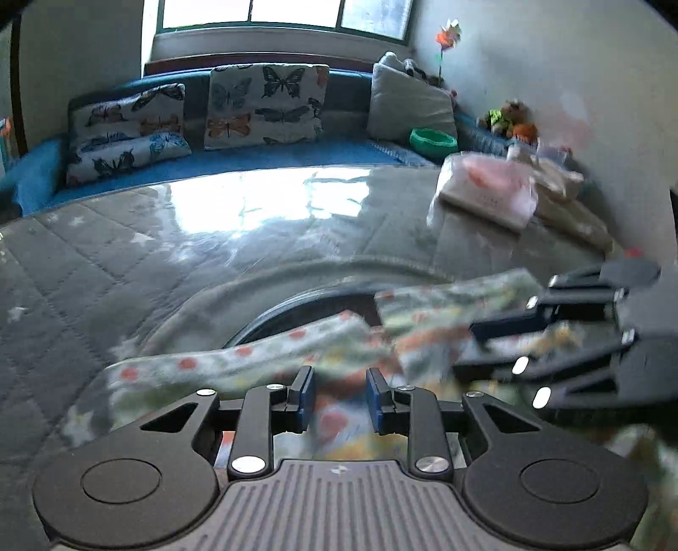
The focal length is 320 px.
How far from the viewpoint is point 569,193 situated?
16.08 inches

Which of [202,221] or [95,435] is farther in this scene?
[202,221]

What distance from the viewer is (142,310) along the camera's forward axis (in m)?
0.18

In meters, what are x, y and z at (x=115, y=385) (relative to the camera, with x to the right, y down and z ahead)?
(-0.117, 0.046, 0.129)

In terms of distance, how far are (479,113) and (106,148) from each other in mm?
2181

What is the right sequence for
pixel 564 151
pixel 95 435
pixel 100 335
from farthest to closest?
1. pixel 564 151
2. pixel 100 335
3. pixel 95 435

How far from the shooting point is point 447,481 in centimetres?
5.6

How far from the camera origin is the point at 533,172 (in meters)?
0.42

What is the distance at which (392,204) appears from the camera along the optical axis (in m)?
0.33

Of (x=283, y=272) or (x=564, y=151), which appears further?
(x=564, y=151)

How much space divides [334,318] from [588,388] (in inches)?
5.95

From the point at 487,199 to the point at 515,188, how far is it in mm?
40

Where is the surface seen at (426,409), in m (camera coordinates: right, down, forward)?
(0.025, 0.033, 0.088)

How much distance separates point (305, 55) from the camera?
62.60 inches

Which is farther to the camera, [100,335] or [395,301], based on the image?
[395,301]

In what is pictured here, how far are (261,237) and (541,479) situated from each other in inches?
9.85

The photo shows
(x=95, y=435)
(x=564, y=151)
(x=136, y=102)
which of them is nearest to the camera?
(x=95, y=435)

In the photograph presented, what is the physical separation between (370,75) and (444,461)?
6.506 feet

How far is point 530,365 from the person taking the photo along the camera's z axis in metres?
0.14

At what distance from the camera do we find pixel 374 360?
181 millimetres

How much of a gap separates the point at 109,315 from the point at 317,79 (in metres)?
1.61

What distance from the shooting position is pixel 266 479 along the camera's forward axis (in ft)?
0.18

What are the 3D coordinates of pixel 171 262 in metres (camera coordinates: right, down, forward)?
(-0.130, -0.027, 0.217)
